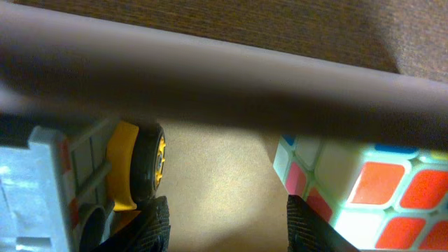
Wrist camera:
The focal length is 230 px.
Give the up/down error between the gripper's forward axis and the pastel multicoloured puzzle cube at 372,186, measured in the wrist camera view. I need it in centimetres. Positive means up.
2.5
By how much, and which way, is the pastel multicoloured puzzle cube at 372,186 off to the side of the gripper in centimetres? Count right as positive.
4.7
